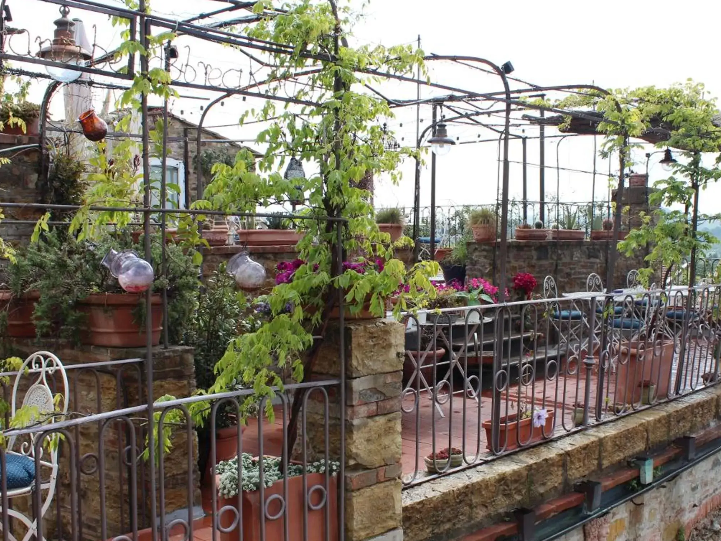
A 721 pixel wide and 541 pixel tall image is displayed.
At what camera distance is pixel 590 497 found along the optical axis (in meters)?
4.82

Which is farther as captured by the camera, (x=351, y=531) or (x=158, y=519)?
(x=158, y=519)

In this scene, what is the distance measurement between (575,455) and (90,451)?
299 centimetres

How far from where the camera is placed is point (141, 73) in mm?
2947

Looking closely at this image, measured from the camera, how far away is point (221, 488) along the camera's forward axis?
3.33 metres

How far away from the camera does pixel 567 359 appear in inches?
196

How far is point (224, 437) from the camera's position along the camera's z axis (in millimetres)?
5061

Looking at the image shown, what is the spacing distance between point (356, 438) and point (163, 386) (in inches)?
56.6

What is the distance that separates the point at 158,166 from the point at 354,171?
9133 millimetres

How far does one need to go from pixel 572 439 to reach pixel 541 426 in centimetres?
33

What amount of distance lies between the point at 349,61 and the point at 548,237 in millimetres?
7231

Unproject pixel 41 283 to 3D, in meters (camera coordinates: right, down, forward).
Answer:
(-1.85, 0.08, 4.67)

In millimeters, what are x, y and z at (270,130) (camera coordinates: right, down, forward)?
(-380, -594, 3341)

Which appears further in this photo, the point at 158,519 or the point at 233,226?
the point at 233,226

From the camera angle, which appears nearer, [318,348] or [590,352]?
[318,348]

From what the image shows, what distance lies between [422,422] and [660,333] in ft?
6.64

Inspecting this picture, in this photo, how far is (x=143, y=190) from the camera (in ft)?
11.9

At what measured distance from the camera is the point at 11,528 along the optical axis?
15.0ft

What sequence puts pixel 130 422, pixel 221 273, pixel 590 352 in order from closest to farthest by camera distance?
pixel 130 422 → pixel 590 352 → pixel 221 273

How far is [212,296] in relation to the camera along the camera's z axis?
5.56 metres

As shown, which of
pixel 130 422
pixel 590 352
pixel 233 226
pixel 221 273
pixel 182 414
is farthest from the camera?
pixel 233 226

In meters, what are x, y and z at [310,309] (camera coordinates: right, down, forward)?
(-0.22, 0.18, 3.54)

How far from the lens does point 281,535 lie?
331cm
